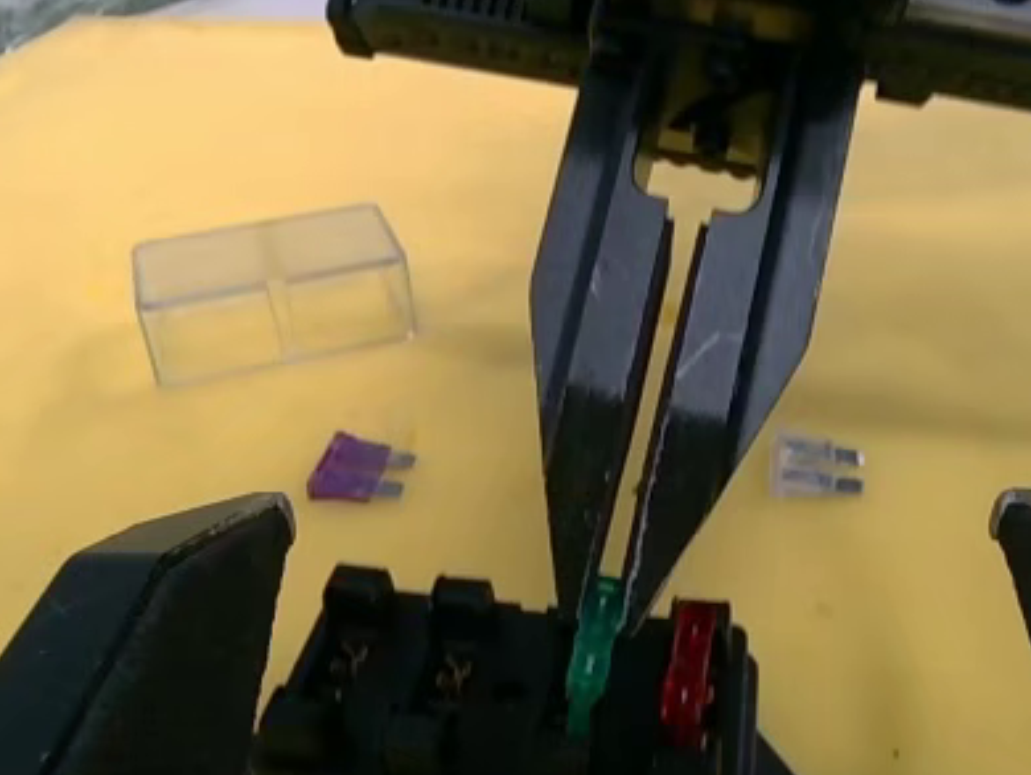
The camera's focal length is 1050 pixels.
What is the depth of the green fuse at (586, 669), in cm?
12.8
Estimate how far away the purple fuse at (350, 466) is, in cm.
21.9
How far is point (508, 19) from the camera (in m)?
0.15
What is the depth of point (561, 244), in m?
0.13
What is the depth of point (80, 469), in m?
0.23
